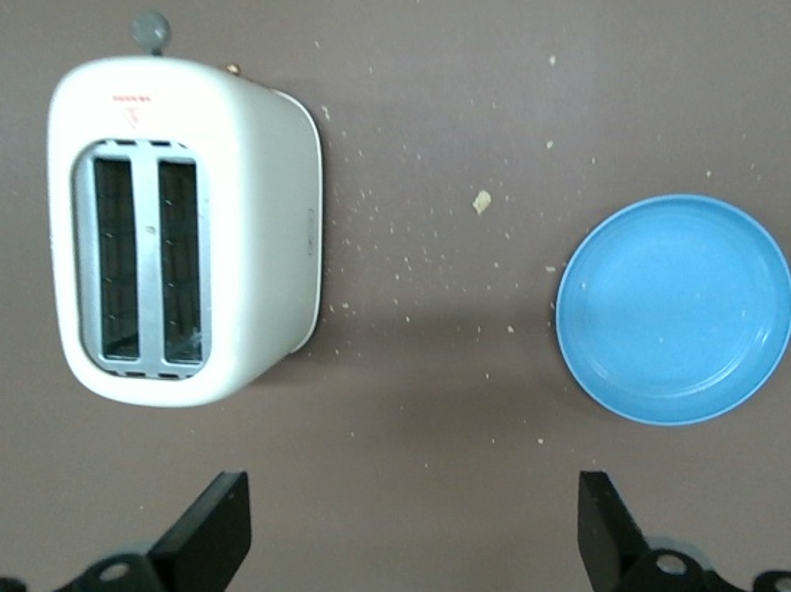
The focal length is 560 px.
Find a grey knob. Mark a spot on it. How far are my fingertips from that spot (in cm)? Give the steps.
Where the fingertips would meet: at (416, 483), depth ≈ 16.4 cm
Grey knob: at (150, 25), depth ≈ 33.9 cm
Forward = object depth - fingertip depth = 33.9 - 16.4 = 17.5 cm
Right of the fingertips ≈ -17.4 cm
Down from the fingertips ≈ -21.4 cm
Straight-line distance = √(forward² + right² + down²) = √(17.5² + (-17.4)² + (-21.4)²) = 32.7 cm
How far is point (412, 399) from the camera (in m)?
0.52
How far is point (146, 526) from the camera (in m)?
0.56
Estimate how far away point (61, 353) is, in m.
0.53
